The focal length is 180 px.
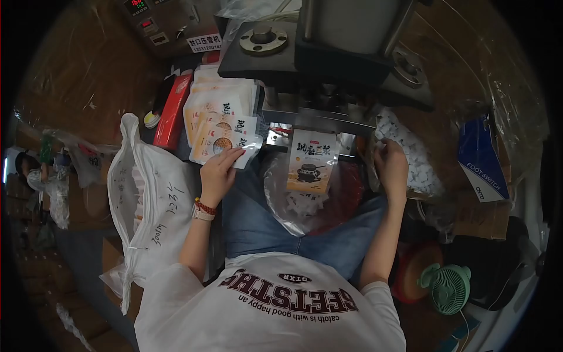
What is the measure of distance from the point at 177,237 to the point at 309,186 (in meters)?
0.360

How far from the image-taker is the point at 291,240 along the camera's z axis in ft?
1.745

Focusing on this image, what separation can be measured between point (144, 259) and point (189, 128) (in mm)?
371

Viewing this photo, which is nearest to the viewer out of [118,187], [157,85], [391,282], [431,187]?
[431,187]

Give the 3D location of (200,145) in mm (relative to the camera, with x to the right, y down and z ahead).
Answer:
(-198, -91, 414)

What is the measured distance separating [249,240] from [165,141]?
355 millimetres

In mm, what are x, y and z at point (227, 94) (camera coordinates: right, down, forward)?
(-130, -217, 401)

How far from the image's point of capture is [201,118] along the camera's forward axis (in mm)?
407

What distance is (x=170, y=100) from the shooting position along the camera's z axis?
399 mm

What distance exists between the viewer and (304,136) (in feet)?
1.227

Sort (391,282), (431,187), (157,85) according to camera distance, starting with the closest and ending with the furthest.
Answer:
(431,187) < (157,85) < (391,282)

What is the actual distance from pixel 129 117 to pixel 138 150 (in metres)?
0.090

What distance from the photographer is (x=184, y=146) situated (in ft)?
1.404

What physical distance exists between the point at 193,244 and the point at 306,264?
0.831ft

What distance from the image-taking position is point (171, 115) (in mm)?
395

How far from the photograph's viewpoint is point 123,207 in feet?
1.410

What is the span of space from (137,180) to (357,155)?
1.917 ft

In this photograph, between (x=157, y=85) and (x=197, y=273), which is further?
(x=157, y=85)

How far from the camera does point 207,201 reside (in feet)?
1.219

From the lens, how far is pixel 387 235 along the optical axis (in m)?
0.318

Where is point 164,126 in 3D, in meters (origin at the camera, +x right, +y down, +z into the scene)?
(-0.305, -0.145, 0.389)
